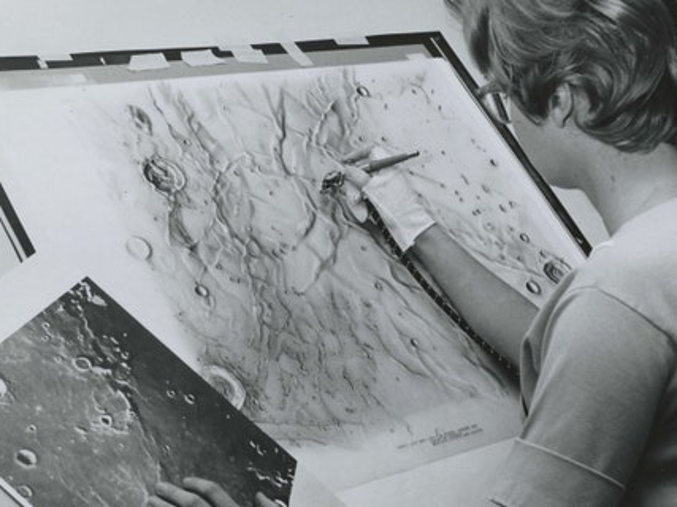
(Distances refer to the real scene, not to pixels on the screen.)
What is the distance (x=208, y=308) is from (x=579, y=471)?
46cm

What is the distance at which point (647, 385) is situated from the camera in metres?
1.30

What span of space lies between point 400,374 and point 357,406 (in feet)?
0.27

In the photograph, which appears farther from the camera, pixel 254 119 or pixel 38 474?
pixel 254 119

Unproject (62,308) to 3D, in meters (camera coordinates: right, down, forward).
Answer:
(-0.30, 0.06, 1.23)

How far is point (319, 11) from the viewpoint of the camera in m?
1.55

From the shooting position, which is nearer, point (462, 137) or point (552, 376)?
point (552, 376)

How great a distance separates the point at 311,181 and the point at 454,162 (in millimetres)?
240

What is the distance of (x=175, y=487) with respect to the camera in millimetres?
1220

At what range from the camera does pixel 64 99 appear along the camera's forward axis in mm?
1333

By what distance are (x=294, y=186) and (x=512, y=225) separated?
0.35 m

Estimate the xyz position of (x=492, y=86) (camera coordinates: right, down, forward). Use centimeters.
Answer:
(21, -23, 158)

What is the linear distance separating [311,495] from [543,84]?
23.6 inches

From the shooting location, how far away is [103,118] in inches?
53.2

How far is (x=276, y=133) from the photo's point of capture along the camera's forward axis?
146 centimetres

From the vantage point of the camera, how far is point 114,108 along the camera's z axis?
136cm

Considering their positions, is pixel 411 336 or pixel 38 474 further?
pixel 411 336

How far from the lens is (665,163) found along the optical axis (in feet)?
4.80

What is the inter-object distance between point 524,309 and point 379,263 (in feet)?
0.70

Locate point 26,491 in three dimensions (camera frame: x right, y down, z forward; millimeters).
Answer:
(-323, 247, 1158)

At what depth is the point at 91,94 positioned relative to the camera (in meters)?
1.35
